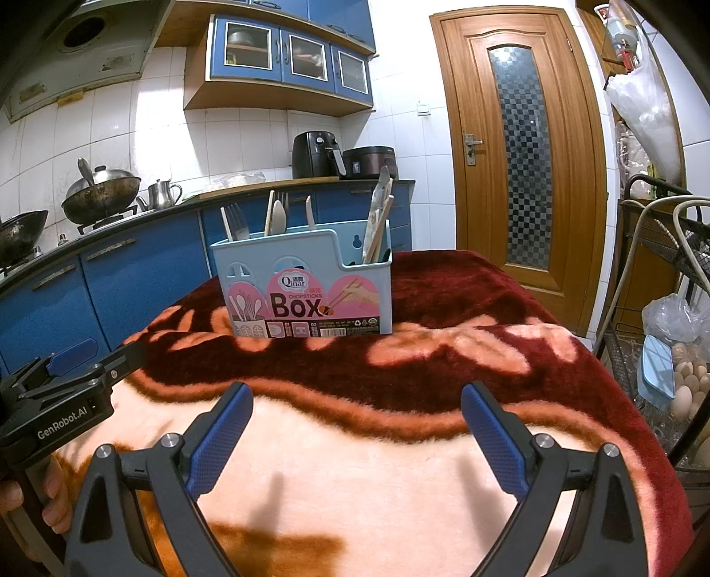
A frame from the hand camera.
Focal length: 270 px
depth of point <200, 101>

~82 centimetres.

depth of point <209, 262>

~72 centimetres.

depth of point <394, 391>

~19 centimetres.

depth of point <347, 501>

~11 centimetres.

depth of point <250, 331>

~29 centimetres.

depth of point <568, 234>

~104 centimetres.

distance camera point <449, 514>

~10 centimetres.

